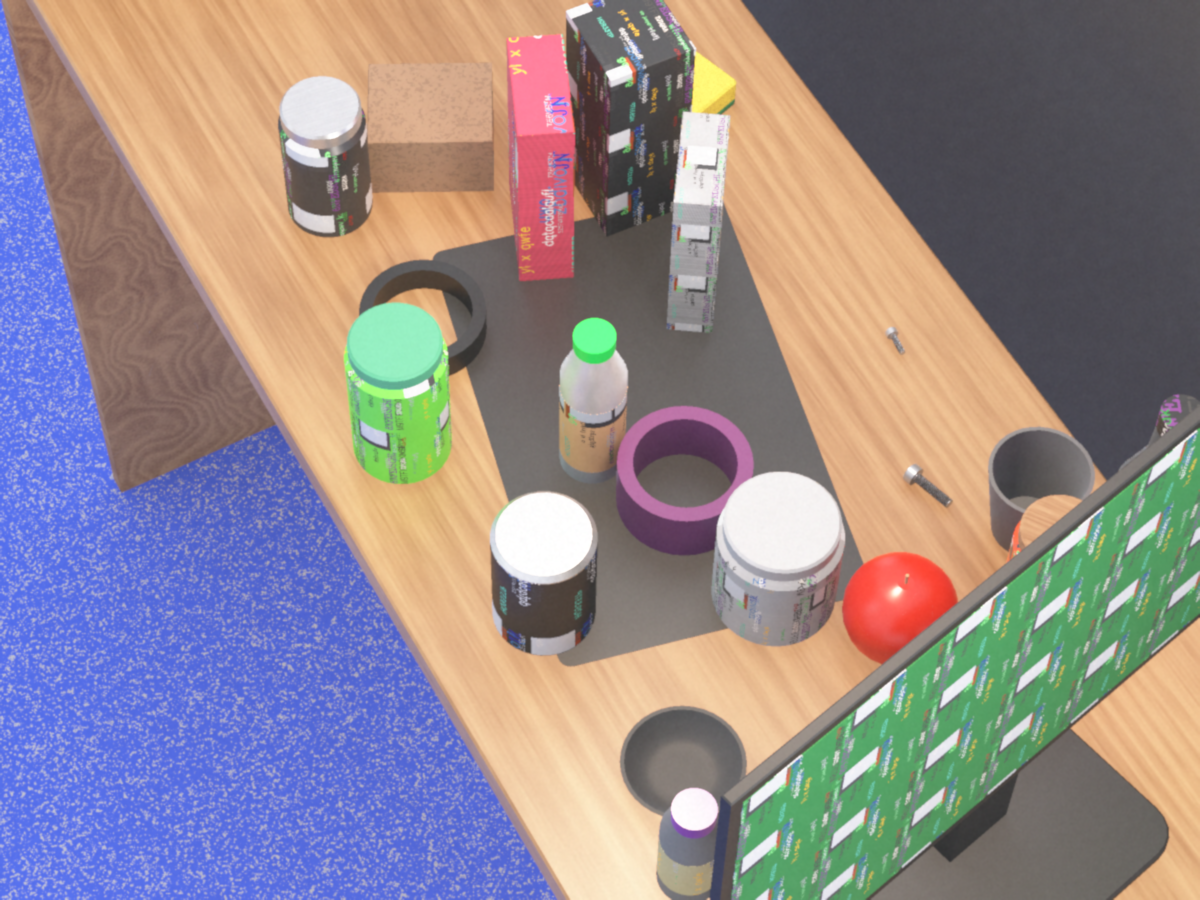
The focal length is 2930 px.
Taking depth into account, the bottle @ (687,846) and the bolt @ (894,338) are 0.49 meters apart.
The z-distance from the camera to the bowl @ (680,756) is 2.04 meters.
The vector from the spot at (1055,584) to the spot at (989,458) has a length of 0.42 meters.
Seen from the camera, the bottle @ (687,846) lies at a depth of 1.92 meters.
Of the spot at (1173,614) and the bolt @ (894,338), the camera is closer to the spot at (1173,614).
The z-distance from the camera to the spot at (346,222) is 2.26 meters.
In this photo, of the spot at (901,381) and the spot at (1055,584), the one closer to the camera is the spot at (1055,584).
